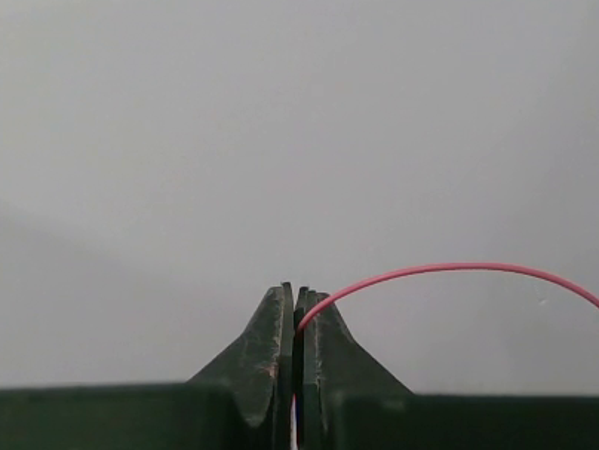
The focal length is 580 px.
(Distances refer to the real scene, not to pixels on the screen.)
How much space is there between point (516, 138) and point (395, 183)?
58mm

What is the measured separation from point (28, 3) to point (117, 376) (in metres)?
0.24

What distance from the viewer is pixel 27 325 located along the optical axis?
0.43m

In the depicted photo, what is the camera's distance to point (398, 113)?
10.26 inches

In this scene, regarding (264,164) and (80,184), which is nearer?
(264,164)

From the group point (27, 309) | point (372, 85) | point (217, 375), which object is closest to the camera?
point (217, 375)

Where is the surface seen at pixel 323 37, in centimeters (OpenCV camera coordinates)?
(1.1, -8.4, 26.4)

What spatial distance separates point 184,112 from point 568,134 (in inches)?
7.38

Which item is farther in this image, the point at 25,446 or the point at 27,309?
the point at 27,309

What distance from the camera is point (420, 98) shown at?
10.01 inches

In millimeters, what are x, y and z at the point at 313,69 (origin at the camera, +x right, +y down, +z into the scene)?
(7, -72, 271)

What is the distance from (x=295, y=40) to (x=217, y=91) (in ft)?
0.17

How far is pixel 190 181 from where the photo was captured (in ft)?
1.06

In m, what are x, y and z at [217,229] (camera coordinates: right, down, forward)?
(-0.046, 0.003, 0.324)

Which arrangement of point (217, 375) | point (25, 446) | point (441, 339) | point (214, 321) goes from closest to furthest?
point (25, 446)
point (217, 375)
point (441, 339)
point (214, 321)

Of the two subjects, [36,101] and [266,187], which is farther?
[36,101]

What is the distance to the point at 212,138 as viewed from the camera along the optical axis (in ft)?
1.01

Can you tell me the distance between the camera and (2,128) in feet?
1.22

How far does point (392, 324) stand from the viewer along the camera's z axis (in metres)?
0.30

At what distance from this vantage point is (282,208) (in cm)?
30.2

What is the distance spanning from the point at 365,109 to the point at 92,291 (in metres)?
0.23

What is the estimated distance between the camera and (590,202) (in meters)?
0.24

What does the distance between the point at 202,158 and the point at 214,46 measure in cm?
5.8
